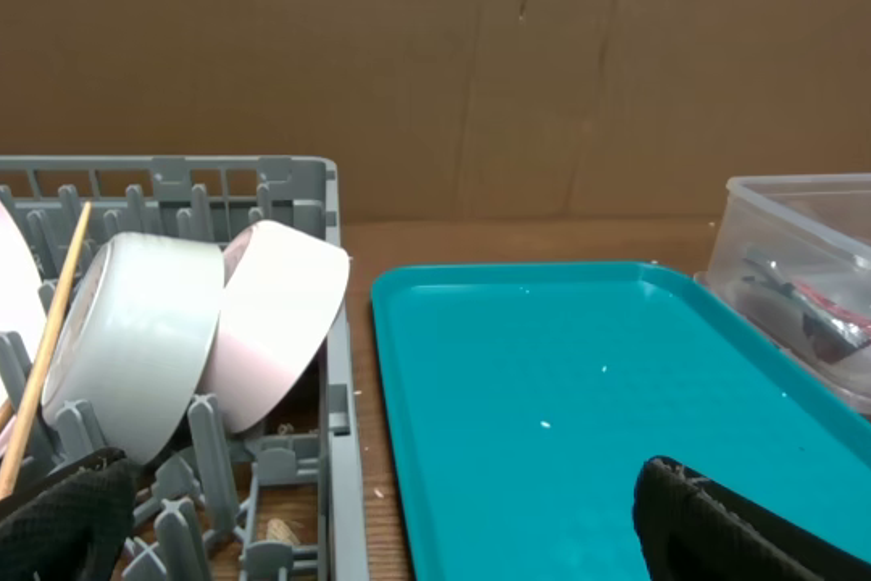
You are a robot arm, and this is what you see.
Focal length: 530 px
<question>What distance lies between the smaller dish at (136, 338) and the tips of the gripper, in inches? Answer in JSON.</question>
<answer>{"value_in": 6.4}</answer>
